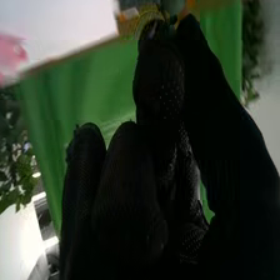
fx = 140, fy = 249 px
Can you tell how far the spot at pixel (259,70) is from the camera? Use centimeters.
228 centimeters.
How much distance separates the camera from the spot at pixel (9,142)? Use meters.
2.29 meters.
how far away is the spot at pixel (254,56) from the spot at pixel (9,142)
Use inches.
160 inches.
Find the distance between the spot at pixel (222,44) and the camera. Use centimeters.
125 centimeters.
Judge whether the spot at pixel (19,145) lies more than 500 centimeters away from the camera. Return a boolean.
False
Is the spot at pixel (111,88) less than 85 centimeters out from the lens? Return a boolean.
False
